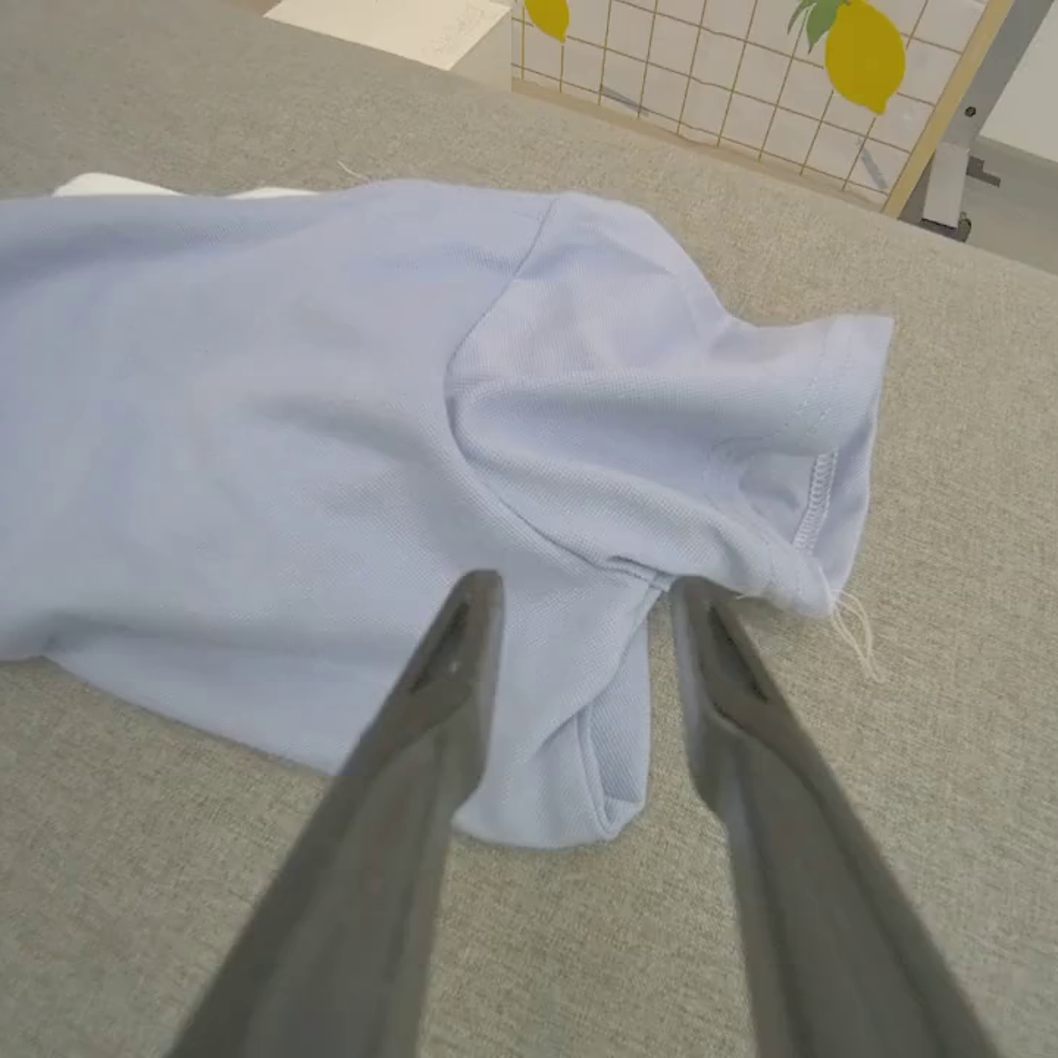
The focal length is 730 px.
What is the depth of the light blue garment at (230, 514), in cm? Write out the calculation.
Physical size ≈ 15.2 cm
Edges: (204, 727), (270, 201)
Size in pixels = √((270 - 204)² + (727 - 201)²) = 530 px
Distance = focal length · physical size / size in pixels = 730 · 15.2 / 530 = 20.9 cm
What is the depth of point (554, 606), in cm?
19.7
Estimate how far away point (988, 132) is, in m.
0.843
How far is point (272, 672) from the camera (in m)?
0.193
